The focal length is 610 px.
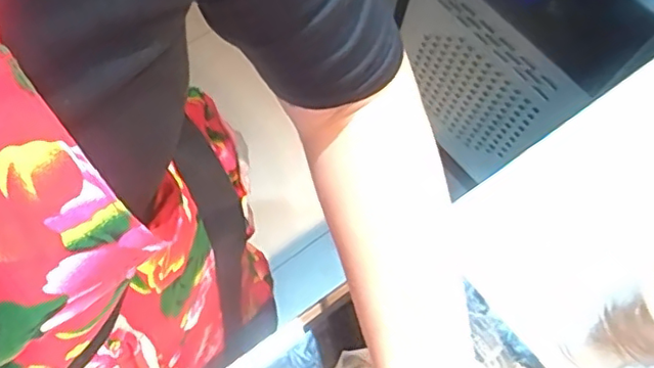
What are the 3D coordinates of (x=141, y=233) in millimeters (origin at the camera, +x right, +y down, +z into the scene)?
(-69, 18, 220)

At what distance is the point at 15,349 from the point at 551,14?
0.78m

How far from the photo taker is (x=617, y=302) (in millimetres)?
414

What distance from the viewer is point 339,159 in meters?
0.36

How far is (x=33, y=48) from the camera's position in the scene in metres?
0.17

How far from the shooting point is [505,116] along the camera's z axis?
1.01 metres

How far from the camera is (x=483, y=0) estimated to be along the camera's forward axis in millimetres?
905

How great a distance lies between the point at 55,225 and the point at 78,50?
6.0 centimetres

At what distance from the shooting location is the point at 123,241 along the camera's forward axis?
21.7 cm

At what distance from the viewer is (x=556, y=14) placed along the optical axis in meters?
0.81

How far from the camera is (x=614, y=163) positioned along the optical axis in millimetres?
603

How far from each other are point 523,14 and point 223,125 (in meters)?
0.56

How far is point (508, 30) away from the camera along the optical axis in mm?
903

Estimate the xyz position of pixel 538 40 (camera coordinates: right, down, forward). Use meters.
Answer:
(0.286, -0.201, 0.866)

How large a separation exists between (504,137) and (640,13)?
34.8cm

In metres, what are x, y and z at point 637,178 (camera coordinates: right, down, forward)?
(0.278, -0.008, 0.597)

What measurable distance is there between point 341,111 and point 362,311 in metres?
0.12

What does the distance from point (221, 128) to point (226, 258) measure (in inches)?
4.03
